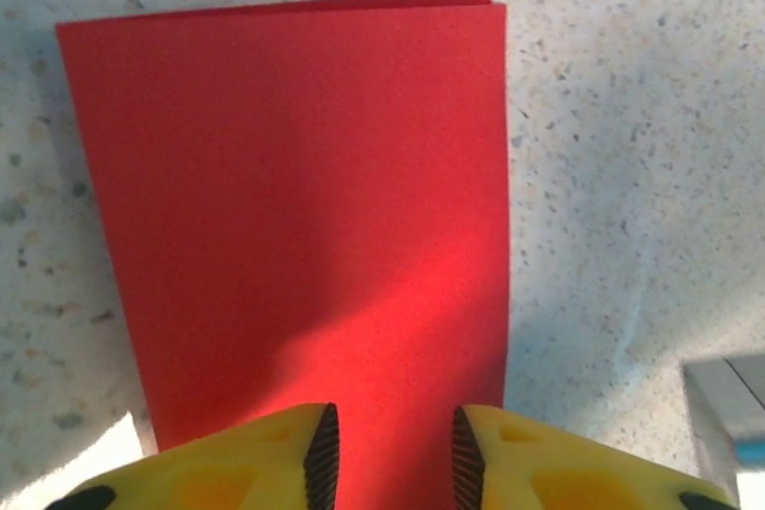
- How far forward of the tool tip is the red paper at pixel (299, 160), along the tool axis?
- It's 0.026m.
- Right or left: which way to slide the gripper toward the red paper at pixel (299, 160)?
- Left.
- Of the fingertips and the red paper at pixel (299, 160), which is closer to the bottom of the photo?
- The fingertips are closer to the bottom edge than the red paper at pixel (299, 160).
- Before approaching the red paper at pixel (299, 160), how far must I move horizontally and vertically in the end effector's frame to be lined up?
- It's 0.017m left and 0.038m up.
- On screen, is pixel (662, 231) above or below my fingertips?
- Pixel (662, 231) appears above the fingertips in the camera image.
